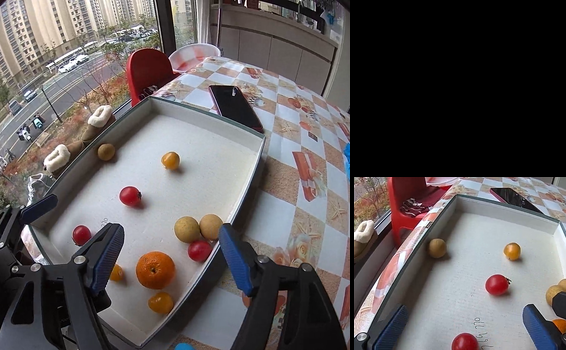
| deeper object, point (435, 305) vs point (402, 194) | point (402, 194) |
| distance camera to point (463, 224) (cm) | 25.2 |
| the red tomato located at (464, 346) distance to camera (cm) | 10.6 |
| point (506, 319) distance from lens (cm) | 14.4 |
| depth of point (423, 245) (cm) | 17.8 |
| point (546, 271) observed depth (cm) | 19.0 |
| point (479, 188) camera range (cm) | 37.5 |
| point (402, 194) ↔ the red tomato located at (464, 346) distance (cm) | 86.1 |
